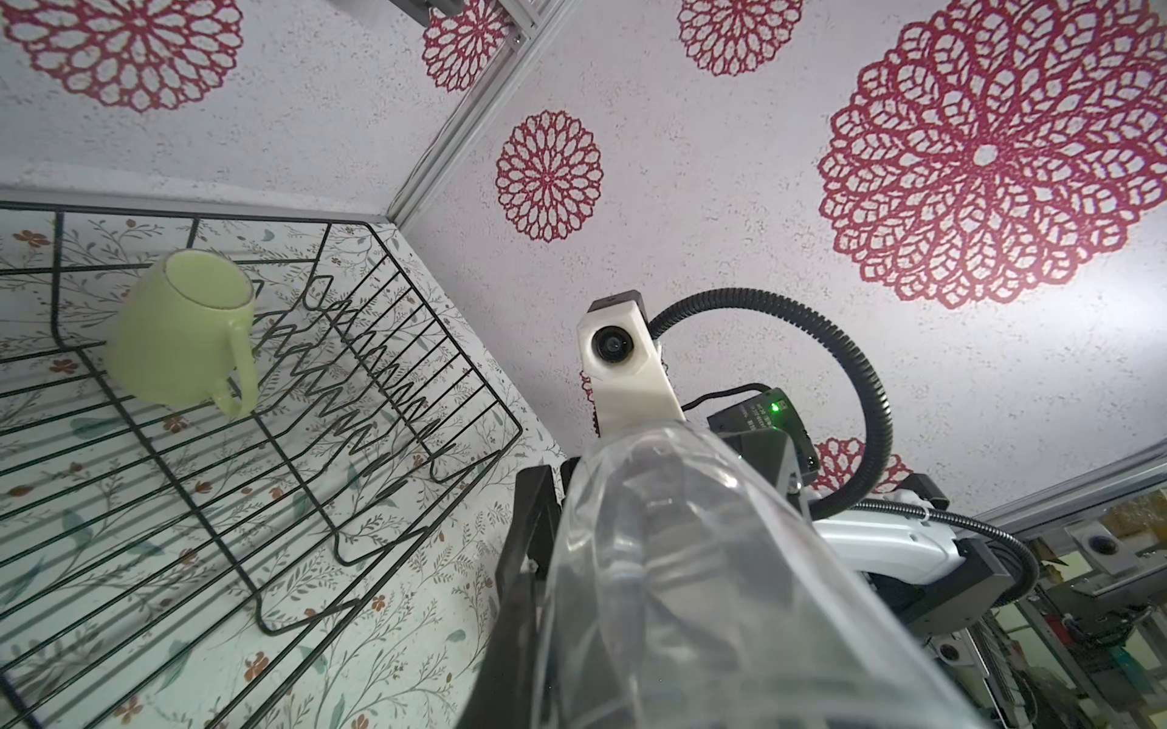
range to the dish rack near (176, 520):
31.2 centimeters
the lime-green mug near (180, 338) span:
12.2 centimeters
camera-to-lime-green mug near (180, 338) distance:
29.6 centimeters
